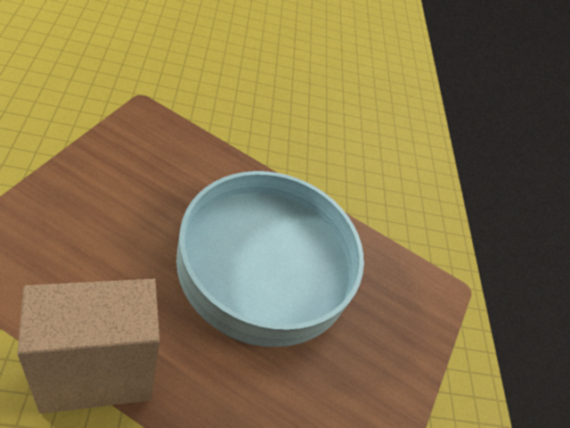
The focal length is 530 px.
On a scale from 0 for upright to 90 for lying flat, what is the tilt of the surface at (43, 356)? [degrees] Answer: 1
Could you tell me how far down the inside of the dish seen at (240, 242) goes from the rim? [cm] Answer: 2.3
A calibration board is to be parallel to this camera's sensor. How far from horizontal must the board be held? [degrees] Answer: 40
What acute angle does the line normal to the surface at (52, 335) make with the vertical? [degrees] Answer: 0
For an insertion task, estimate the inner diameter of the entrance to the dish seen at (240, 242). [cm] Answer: 12.9
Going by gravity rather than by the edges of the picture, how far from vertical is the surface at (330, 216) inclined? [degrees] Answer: 0
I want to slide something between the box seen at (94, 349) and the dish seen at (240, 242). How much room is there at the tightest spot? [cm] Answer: 4.0
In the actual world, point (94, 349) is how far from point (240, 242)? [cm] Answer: 17.1
